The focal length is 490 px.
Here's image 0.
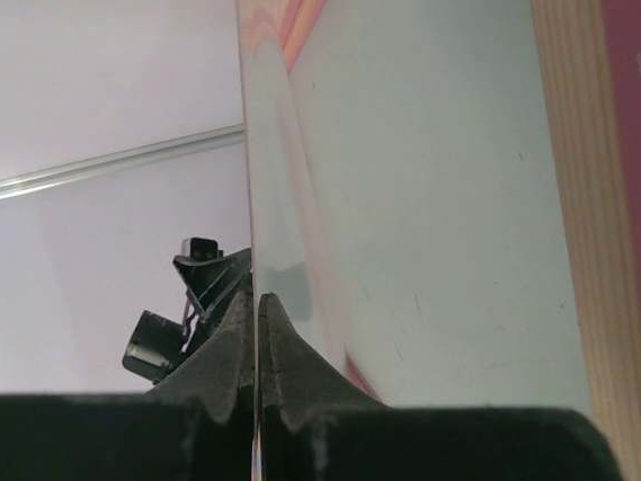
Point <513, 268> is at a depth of 15.8 centimetres.
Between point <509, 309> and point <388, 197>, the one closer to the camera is point <509, 309>.
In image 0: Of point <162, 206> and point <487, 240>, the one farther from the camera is point <162, 206>.
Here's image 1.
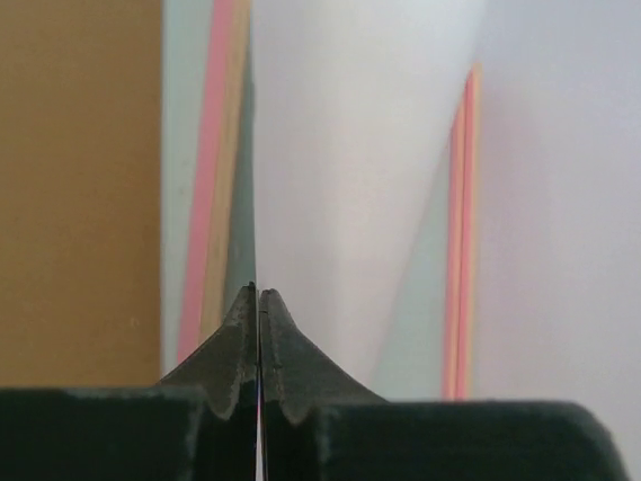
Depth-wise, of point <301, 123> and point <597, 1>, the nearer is point <301, 123>.
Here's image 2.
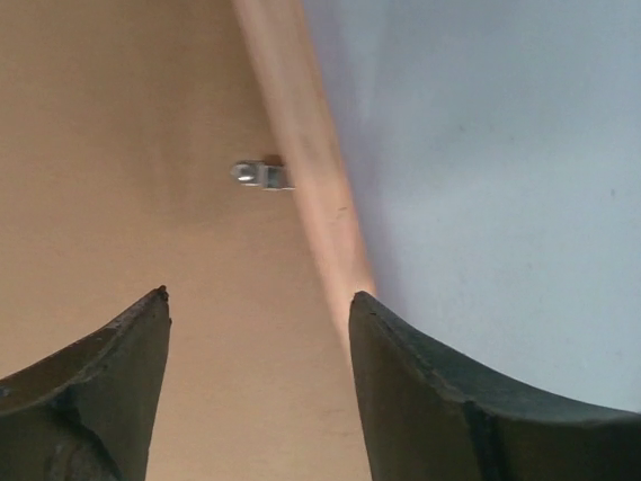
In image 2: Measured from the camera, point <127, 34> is 13.5 centimetres away.
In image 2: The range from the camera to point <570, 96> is 15.2 centimetres.
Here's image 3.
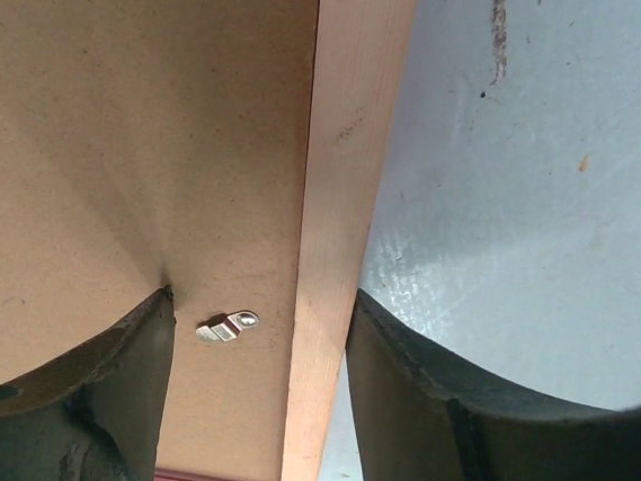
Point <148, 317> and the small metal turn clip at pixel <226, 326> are 5.1 centimetres apart.
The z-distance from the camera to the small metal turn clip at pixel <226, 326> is 16.1 centimetres.
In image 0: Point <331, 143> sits 35.5 centimetres from the camera.
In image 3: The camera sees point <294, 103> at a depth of 10.9 centimetres.
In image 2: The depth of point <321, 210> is 16.3 centimetres.
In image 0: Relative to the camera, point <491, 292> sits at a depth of 17.5 centimetres.
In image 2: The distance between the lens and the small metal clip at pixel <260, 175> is 15.9 centimetres.
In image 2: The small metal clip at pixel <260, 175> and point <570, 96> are 9.6 centimetres apart.
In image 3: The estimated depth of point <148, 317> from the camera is 11.2 centimetres.
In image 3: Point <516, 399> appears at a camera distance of 7.4 centimetres.
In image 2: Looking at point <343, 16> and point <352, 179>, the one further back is point <352, 179>.
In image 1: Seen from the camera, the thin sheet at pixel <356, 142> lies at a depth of 41.8 centimetres.
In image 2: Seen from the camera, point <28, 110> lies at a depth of 14.6 centimetres.
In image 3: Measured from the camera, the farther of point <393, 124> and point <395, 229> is point <395, 229>.
